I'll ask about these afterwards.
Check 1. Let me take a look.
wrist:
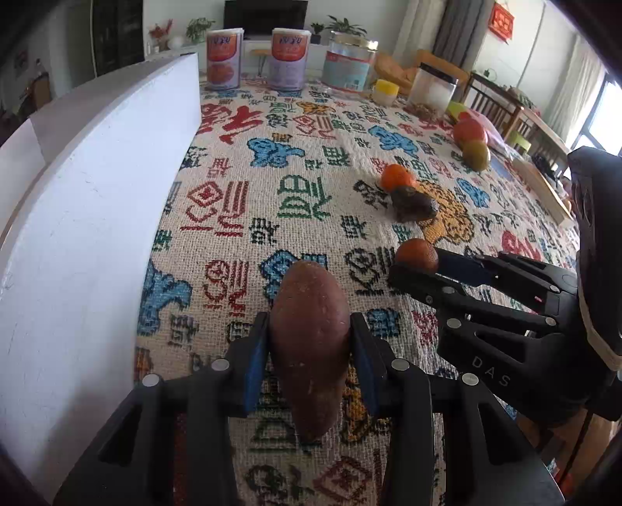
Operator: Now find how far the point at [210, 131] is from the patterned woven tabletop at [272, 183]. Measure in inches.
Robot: about 5.0in
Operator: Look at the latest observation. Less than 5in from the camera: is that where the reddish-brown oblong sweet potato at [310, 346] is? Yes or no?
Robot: yes
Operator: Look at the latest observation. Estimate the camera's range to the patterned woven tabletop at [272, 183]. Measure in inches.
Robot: about 7.8in
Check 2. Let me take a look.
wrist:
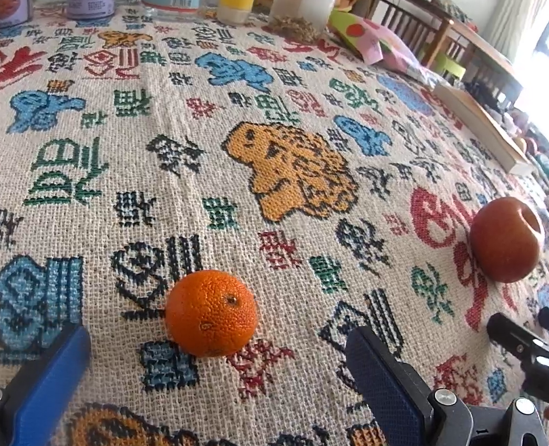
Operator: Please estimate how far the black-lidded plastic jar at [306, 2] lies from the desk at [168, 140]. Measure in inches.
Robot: about 13.3in
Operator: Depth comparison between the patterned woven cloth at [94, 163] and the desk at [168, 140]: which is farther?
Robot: the desk
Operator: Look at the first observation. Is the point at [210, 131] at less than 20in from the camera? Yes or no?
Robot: yes
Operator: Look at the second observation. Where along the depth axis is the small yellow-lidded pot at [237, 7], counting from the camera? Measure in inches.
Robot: about 14.3in
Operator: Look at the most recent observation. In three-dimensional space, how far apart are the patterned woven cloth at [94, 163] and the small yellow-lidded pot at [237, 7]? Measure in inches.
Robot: about 13.1in
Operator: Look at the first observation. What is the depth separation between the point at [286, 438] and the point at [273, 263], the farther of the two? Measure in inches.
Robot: about 2.3in
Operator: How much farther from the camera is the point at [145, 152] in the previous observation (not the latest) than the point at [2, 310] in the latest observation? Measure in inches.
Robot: 1.4in
